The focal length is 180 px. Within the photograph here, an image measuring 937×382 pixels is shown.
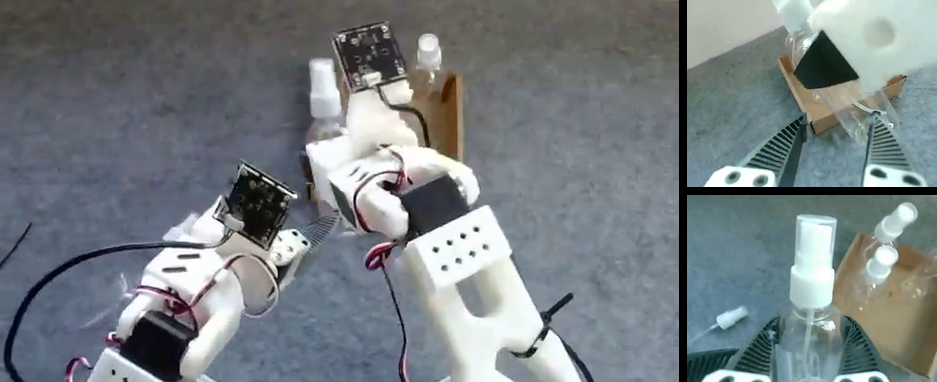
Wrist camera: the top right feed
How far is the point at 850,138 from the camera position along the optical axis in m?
0.25

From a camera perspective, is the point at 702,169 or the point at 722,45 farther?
the point at 722,45

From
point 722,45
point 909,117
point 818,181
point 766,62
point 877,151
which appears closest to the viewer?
point 877,151

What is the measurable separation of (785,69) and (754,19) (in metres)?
0.17

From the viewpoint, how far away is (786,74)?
312 millimetres

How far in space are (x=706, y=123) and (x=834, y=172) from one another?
0.749 ft

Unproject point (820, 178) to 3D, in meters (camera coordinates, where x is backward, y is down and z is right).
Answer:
(-0.225, 0.108, 0.010)

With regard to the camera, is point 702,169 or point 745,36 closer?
point 702,169

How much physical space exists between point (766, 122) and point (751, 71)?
5.14 inches

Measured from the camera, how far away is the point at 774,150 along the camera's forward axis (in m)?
0.10

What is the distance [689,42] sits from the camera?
1.257 feet

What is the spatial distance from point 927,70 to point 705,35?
44.8cm

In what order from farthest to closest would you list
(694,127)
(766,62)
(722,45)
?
1. (722,45)
2. (766,62)
3. (694,127)

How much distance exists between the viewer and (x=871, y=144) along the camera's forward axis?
0.09 metres

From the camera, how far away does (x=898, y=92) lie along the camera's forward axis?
0.28 meters

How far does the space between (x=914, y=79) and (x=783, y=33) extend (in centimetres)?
30.0

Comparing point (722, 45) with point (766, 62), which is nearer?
point (766, 62)

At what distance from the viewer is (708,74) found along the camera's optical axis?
1.249 feet

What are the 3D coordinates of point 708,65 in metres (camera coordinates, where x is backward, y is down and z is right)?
(-0.400, -0.064, -0.234)

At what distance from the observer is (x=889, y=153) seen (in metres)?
0.09

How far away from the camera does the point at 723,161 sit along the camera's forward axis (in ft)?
0.85

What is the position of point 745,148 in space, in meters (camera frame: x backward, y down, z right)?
(-0.264, 0.083, -0.099)

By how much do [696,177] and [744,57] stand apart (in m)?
0.25
